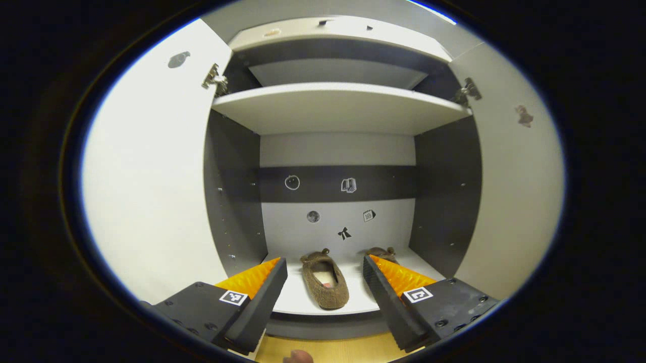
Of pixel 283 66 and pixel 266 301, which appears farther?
pixel 283 66

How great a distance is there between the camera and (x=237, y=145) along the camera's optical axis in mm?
322

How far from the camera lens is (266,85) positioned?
1.259ft

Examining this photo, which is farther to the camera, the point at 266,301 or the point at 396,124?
the point at 396,124

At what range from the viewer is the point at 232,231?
289mm

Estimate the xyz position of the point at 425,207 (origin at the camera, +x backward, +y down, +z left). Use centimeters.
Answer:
(-40.8, 8.1, -30.8)

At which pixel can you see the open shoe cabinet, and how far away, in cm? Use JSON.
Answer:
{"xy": [338, 108], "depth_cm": 27.9}

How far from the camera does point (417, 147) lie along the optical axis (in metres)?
0.450

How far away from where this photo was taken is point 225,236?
0.257 meters

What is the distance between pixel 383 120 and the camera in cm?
33.5

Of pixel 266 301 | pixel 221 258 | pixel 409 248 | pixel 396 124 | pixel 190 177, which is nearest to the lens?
pixel 266 301

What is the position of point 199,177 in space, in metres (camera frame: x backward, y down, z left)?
(-0.181, -0.010, 0.174)

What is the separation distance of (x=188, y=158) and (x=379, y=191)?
0.481 m

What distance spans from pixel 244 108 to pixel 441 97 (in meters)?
0.435

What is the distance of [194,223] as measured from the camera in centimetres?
16.2

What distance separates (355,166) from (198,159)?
1.326 feet

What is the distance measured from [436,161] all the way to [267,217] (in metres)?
0.527

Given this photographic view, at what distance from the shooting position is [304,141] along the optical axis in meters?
0.469
